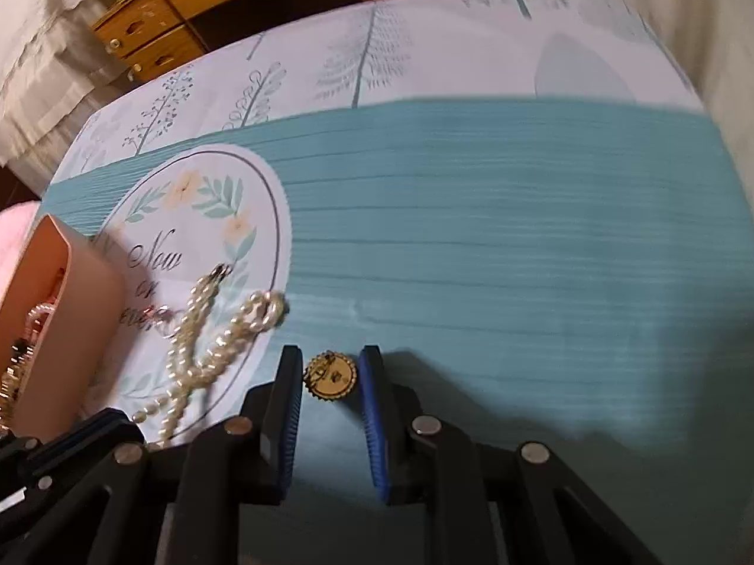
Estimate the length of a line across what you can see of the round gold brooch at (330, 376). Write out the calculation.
Real size ~ 1.8 cm
Edges: (325, 401), (336, 352)
Apparent size = sqrt((336 - 325)**2 + (401 - 352)**2) = 50 px
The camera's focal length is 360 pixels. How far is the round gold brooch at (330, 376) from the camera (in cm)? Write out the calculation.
Depth = focal length * real size / apparent size = 360 * 1.8 / 50 = 13.0 cm
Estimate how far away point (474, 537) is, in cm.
4.5
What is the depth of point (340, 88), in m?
0.205
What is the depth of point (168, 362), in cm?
16.8
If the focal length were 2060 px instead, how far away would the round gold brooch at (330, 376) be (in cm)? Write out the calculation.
Depth = focal length * real size / apparent size = 2060 * 1.8 / 50 = 74.2 cm
